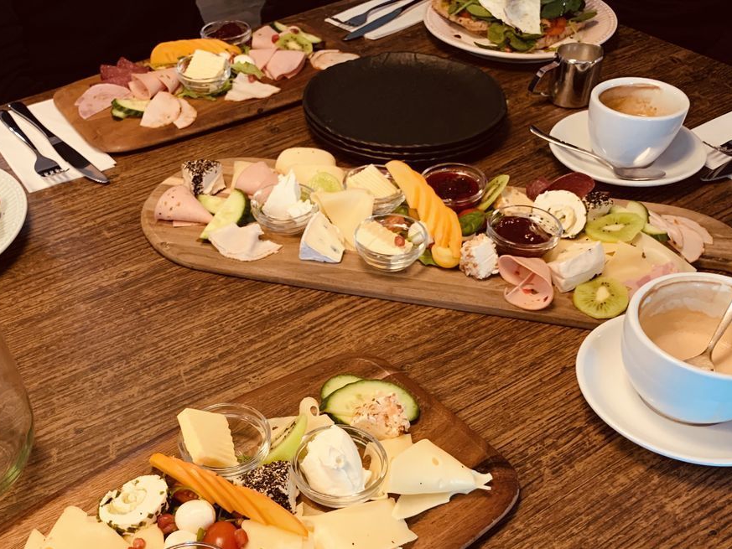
- the black plate seen at 405,102 depth estimate: 95.2 cm.
- larger of pair the black plate seen at 405,102 and the white saucer seen at 668,162: The black plate.
- direct distance the cheese platter seen at 454,238–the white saucer seen at 668,162: 24.1 cm.
